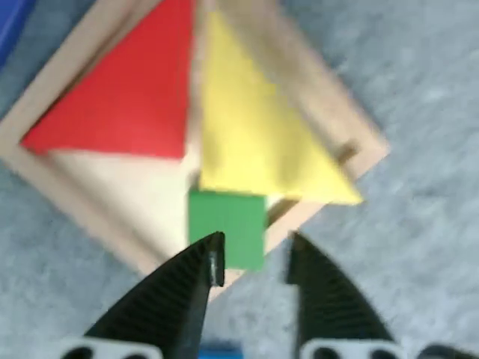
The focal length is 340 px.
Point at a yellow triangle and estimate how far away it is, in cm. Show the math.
Location: (262, 151)
Edge pixels: (201, 173), (288, 105)
Span in pixels = sqrt((288 - 201)**2 + (173 - 105)**2) = 110 px
Real span ~ 4.7 cm
Depth = focal length * real span / span in pixels = 340 * 4.7 / 110 = 14.5 cm
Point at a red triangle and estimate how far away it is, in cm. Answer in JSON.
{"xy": [129, 108], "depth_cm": 13.6}
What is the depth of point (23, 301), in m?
0.18
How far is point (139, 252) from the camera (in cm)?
16.3
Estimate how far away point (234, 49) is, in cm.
13.1
